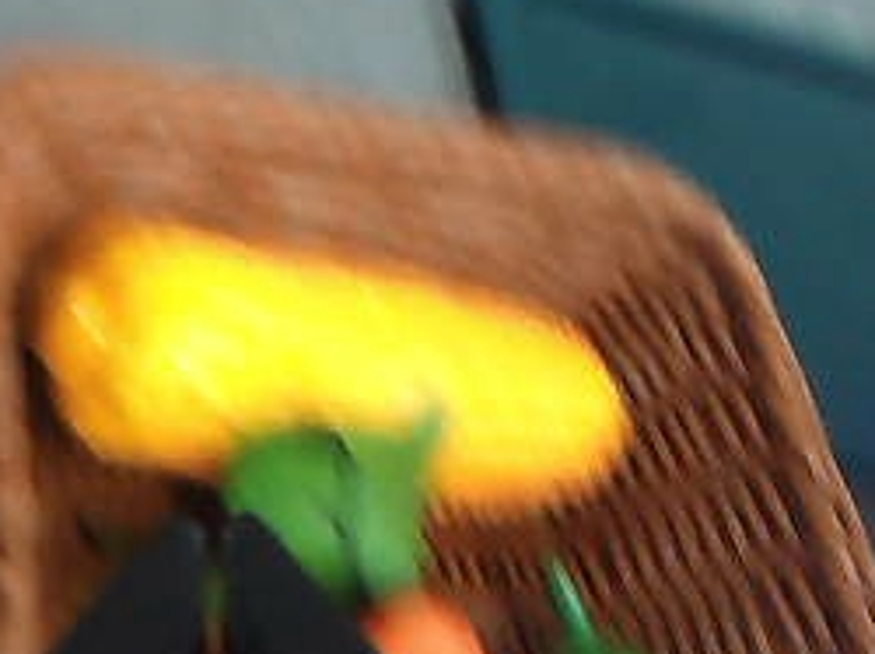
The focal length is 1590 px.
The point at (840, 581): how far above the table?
6.1 centimetres

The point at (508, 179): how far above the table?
6.2 centimetres

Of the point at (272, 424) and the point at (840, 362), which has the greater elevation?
The point at (272, 424)

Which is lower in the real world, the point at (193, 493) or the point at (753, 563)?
The point at (193, 493)

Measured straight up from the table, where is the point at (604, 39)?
0.0 centimetres

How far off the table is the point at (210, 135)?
6.2 centimetres

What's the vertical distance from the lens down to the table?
28.1 centimetres

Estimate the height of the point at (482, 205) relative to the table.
5.5 centimetres

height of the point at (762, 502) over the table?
5.2 centimetres

